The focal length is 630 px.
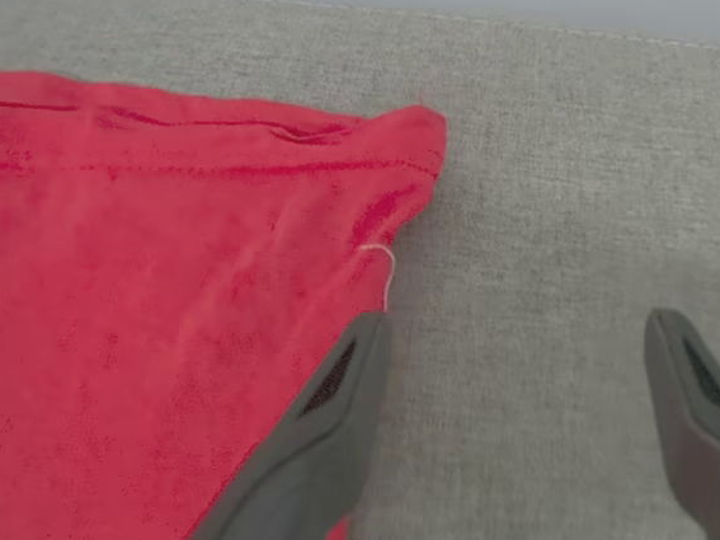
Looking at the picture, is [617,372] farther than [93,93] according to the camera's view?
No

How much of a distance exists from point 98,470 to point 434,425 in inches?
3.49

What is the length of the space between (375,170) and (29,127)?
0.12 meters

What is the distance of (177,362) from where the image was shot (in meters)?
0.19

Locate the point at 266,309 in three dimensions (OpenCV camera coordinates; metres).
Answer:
(-0.026, 0.011, 0.196)

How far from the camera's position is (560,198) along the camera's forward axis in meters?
0.18

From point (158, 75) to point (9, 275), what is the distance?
0.252 ft

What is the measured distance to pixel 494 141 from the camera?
0.635 ft

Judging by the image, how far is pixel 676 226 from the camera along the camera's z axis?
178 mm

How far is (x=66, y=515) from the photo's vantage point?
0.18 meters

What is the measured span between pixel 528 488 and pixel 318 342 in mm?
69

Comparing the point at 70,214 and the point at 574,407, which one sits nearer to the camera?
the point at 574,407

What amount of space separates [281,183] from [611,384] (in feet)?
0.40

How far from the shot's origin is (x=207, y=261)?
0.671 feet

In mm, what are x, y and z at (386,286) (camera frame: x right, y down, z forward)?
(8, 5, 185)

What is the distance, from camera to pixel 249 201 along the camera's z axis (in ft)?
0.70

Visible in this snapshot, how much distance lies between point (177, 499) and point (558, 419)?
101 millimetres

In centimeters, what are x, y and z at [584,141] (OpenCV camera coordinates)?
(7.1, -4.1, 18.9)

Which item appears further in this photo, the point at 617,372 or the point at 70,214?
the point at 70,214

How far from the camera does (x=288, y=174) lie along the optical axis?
0.21 m

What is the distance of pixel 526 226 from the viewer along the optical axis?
0.604ft
